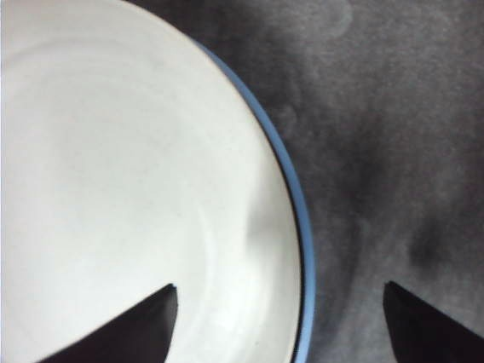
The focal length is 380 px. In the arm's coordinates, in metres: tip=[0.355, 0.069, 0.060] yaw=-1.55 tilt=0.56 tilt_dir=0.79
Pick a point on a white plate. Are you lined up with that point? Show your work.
White plate: pixel (142, 181)
Spot straight below the gripper: (294, 289)
Error right in the image ≈ -0.077 m
Error up in the image ≈ 0.040 m
Image right, in the arm's axes = (cos(yaw), sin(yaw)) = (cos(-1.55), sin(-1.55)) = (0.021, -1.000)
Image up, in the arm's axes = (-sin(yaw), cos(yaw)) = (1.000, 0.021)
Move = error right × image right + error up × image up = -0.077 × (0.021, -1.000) + 0.040 × (1.000, 0.021) = (0.038, 0.078) m
Goal = tip + move = (0.355, 0.069) + (0.038, 0.078) = (0.393, 0.147) m
Length of the move = √(0.038² + 0.078²) = 0.087 m
Lined up (within 0.02 m)? 0.087 ≥ 0.02, so no
